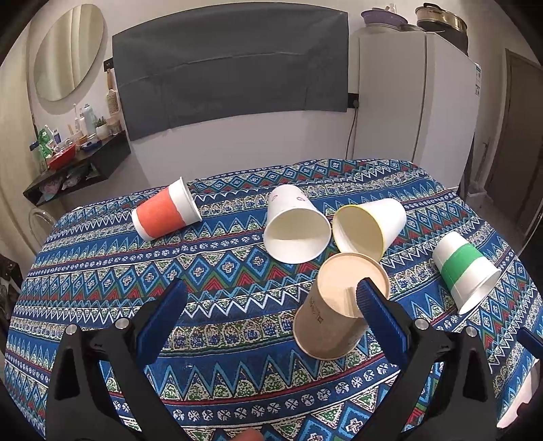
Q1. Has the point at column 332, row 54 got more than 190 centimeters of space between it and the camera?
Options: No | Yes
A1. No

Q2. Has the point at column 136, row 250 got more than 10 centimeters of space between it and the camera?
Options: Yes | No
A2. Yes

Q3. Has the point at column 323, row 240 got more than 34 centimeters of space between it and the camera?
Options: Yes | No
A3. No

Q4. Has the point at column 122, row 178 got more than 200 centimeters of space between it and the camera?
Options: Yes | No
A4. No

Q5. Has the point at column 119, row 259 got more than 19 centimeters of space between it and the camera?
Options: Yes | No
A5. Yes

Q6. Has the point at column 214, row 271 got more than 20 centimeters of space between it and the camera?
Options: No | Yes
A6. Yes

